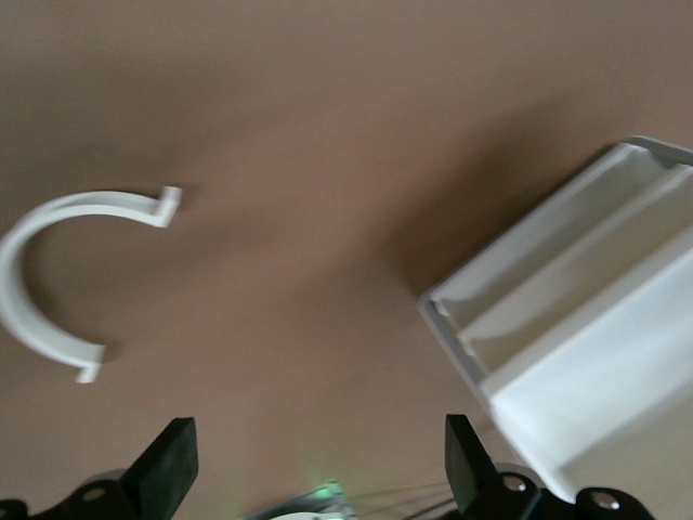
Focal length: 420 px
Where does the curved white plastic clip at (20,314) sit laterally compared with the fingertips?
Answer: Left: 25 cm.
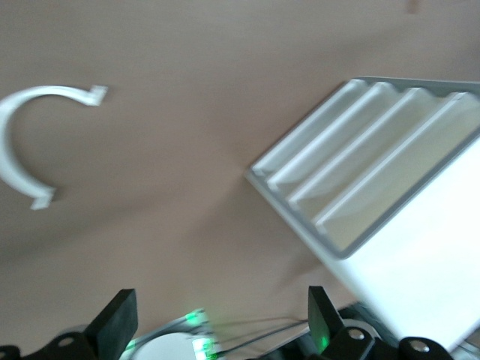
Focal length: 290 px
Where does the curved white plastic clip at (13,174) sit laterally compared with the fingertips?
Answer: Left: 30 cm.
